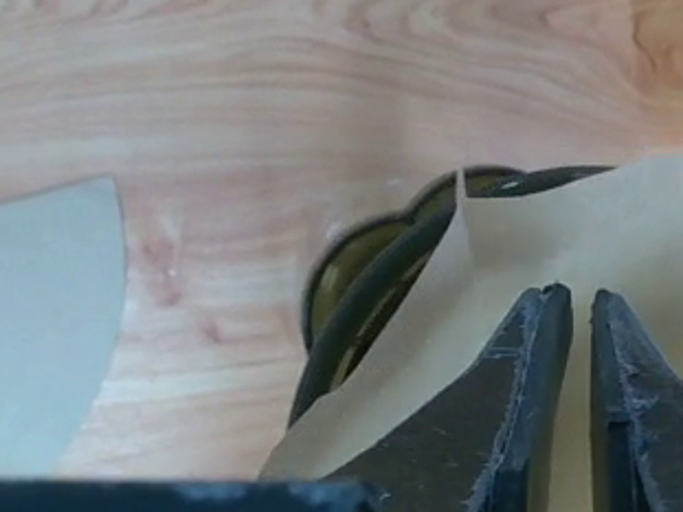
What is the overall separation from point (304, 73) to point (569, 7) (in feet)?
0.36

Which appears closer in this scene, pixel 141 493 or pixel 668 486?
pixel 141 493

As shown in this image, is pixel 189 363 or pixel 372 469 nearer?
pixel 372 469

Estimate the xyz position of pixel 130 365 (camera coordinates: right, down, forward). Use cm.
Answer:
(-7.2, 3.9, 37.3)

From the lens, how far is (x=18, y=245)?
0.36 m

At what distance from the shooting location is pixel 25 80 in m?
0.36

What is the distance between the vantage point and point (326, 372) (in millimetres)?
185

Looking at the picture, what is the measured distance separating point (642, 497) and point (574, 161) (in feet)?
1.05

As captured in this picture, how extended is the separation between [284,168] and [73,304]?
8.6 cm

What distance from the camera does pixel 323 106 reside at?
367 mm

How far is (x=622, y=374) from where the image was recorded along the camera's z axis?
0.10 meters

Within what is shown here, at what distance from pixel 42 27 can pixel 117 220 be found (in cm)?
7.1

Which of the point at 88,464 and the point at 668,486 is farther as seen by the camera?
the point at 88,464

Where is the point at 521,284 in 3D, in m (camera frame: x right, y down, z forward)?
(0.029, 0.005, 0.151)

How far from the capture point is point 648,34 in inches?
14.73

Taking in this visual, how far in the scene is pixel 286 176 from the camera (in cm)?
36.9

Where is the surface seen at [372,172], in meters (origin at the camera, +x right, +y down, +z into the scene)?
(0.013, -0.032, 0.372)

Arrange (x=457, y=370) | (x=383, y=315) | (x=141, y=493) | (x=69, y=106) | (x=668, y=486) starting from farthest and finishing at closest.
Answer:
1. (x=69, y=106)
2. (x=383, y=315)
3. (x=457, y=370)
4. (x=668, y=486)
5. (x=141, y=493)

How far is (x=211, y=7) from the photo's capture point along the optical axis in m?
0.36

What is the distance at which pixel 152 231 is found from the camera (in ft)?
1.21

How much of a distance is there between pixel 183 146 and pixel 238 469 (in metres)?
0.12

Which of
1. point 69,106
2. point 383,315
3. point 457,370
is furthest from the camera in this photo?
point 69,106
